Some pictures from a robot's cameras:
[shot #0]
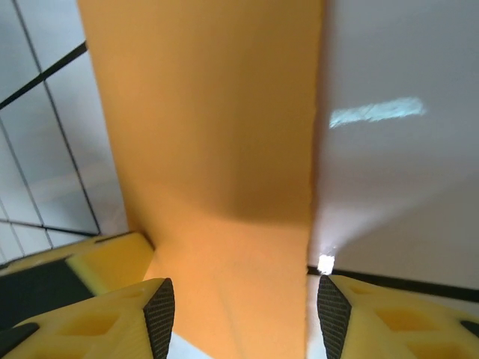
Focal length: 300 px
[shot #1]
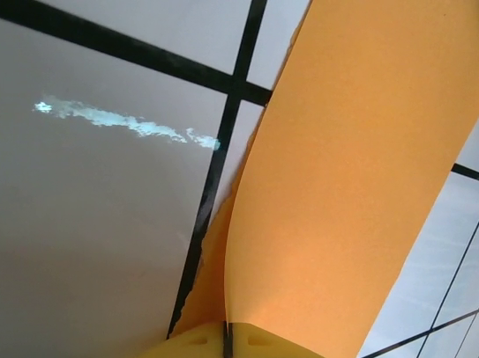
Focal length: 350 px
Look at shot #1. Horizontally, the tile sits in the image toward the right.
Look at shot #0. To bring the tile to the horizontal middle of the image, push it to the right.
